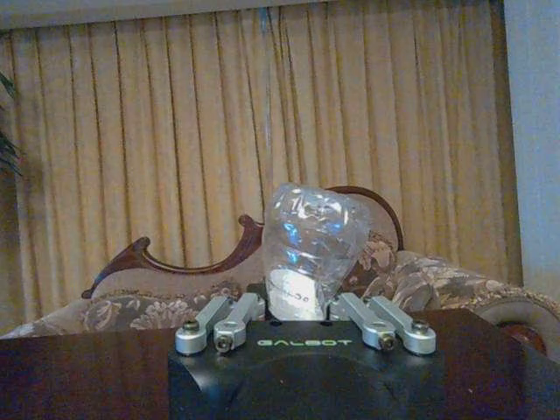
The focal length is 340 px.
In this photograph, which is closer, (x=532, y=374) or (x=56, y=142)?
(x=532, y=374)

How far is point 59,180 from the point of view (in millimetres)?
2331

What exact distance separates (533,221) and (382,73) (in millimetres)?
1281

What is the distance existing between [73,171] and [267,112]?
138.2cm

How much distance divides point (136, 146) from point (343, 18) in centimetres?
164.8

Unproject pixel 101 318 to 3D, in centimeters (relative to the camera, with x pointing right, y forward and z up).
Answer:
(-76.8, 150.3, -47.2)

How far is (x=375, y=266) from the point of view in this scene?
1.484 meters

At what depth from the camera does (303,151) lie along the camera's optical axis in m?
2.315

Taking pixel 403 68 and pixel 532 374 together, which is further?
pixel 403 68

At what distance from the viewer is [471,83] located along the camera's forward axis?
229.5 centimetres

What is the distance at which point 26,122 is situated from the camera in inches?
91.55

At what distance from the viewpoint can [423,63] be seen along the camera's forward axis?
2303 mm

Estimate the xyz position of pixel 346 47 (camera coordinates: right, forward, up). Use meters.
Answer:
(0.482, 2.308, 1.117)

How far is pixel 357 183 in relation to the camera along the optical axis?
2.312 m

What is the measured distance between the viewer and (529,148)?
178.1cm

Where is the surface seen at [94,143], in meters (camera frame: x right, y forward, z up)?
(-1.233, 2.321, 0.473)

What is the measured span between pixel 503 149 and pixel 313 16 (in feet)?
5.134

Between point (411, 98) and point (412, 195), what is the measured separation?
658 mm

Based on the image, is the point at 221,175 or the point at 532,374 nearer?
the point at 532,374

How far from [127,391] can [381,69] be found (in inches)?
94.70

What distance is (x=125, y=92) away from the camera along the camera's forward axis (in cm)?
231.2
